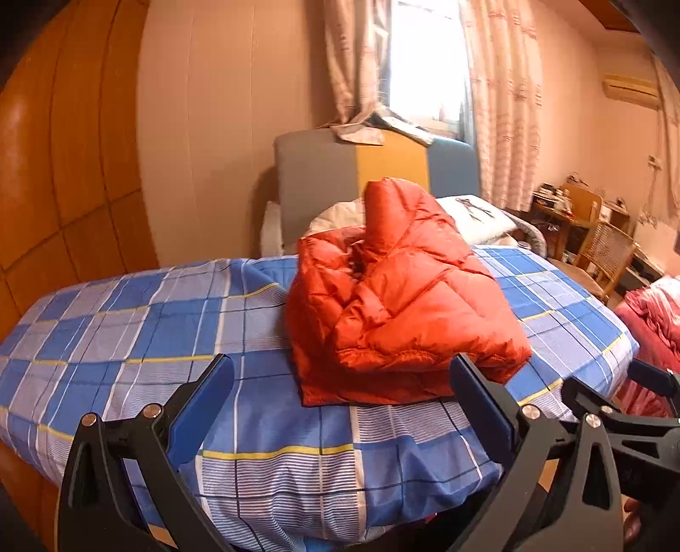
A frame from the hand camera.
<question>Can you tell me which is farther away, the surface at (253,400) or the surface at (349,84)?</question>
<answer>The surface at (349,84).</answer>
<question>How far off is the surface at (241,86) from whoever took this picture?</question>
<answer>1.157 m.</answer>
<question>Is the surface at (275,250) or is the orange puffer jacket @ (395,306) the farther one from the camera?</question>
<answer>The surface at (275,250).</answer>
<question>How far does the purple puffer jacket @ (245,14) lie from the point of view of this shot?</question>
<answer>I'd need a view that shows the purple puffer jacket, and this one doesn't.</answer>
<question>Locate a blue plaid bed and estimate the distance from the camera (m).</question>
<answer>(140,323), 0.374 m</answer>
